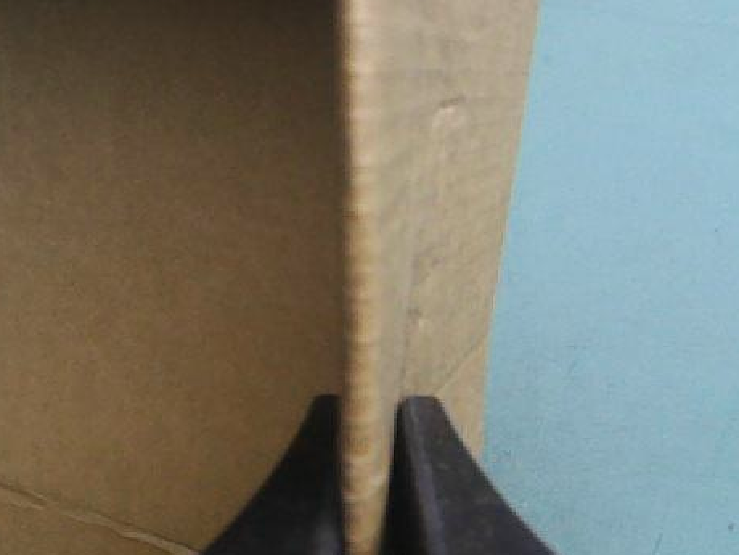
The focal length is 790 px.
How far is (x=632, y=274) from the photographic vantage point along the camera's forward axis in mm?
472

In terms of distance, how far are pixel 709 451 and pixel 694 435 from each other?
10 millimetres

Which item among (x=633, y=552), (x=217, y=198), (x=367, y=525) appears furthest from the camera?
(x=633, y=552)

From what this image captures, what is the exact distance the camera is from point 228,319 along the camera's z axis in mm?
216

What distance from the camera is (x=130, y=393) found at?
23.1cm

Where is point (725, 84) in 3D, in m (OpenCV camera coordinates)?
(0.232, -0.126, 0.517)

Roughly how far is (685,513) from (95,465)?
0.31 metres

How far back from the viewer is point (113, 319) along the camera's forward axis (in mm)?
228

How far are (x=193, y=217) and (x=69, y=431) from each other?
80mm

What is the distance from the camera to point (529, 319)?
1.523 ft

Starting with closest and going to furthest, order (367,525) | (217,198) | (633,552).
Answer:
1. (367,525)
2. (217,198)
3. (633,552)

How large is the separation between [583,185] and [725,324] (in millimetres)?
115

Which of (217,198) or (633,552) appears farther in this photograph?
(633,552)

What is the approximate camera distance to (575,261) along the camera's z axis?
1.566 ft

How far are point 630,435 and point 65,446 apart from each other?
0.997 feet

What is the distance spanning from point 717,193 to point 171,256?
38.3cm

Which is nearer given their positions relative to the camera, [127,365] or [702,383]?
[127,365]

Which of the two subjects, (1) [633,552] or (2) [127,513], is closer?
(2) [127,513]

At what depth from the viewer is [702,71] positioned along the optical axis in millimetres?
522

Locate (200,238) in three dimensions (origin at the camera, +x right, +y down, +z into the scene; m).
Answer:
(-0.046, -0.010, 0.213)

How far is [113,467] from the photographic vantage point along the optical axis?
23.8cm

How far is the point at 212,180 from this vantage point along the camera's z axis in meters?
0.21

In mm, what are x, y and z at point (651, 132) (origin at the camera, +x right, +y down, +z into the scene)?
(180, -93, 507)
